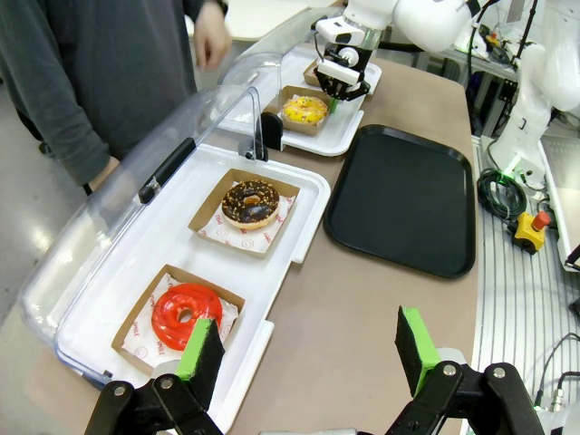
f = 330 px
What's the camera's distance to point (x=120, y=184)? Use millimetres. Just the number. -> 334
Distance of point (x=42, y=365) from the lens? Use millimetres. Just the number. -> 357
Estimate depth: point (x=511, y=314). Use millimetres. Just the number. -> 576
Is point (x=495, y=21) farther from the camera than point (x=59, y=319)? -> Yes
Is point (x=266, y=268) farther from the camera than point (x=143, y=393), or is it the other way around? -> point (x=266, y=268)
